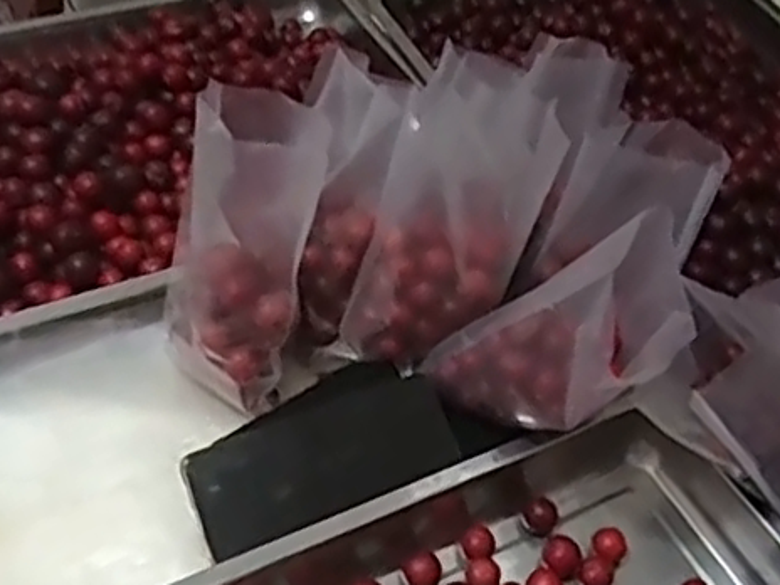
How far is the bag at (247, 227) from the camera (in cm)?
63.1
